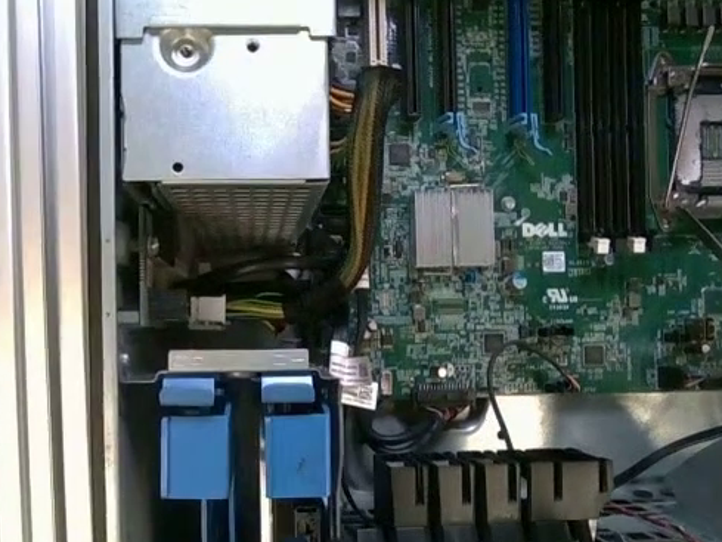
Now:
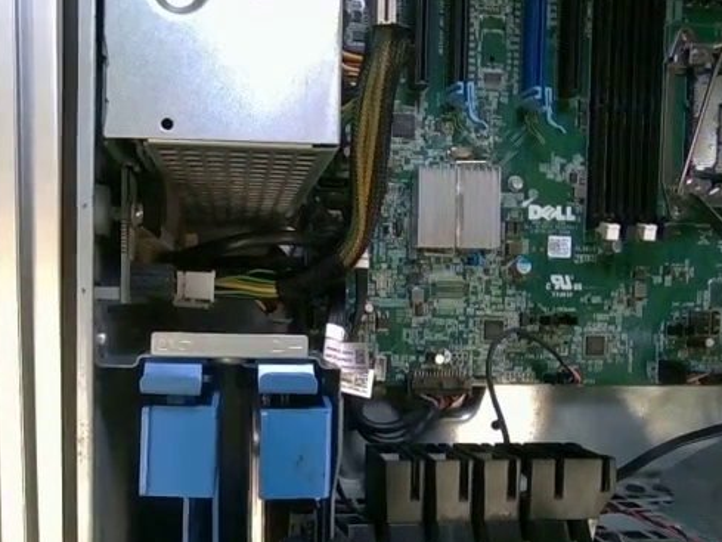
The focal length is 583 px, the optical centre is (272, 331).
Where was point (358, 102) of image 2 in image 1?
[350, 137]
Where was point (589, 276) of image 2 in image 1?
[584, 289]
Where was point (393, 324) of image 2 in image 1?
[397, 340]
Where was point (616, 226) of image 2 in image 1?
[606, 240]
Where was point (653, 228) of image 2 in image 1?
[642, 241]
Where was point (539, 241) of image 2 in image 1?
[534, 257]
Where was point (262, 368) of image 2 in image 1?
[265, 379]
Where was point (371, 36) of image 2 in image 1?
[361, 77]
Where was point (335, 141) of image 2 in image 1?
[326, 175]
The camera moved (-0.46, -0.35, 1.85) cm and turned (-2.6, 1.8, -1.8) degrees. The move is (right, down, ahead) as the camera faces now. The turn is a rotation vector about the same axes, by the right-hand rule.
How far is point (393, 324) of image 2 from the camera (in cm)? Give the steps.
In image 1: (397, 340)
Lens distortion: small
Corrected for the turn = (397, 340) rotated by (2.6, -1.8, 1.8) degrees = (378, 317)
Parallax in x = 378 - 393 = -15 px
Pixels from centre = 378 - 272 = 106 px
Depth = (focal length * move right - pixels from centre * move ahead) / parallax = (583 * (-0.46) - 106 * 1.85) / (-15) = (-268.18 - 196.1) / (-15) = -464.28 / (-15) = 31.0 cm
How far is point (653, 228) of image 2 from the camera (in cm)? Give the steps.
In image 1: (642, 241)
Lens distortion: small
Corrected for the turn = (642, 241) rotated by (2.6, -1.8, 1.8) degrees = (622, 227)
Parallax in x = 622 - 653 = -31 px
Pixels from centre = 622 - 272 = 350 px
Depth = (focal length * move right - pixels from centre * move ahead) / parallax = (583 * (-0.46) - 350 * 1.85) / (-31) = (-268.18 - 647.5) / (-31) = -915.68 / (-31) = 29.5 cm
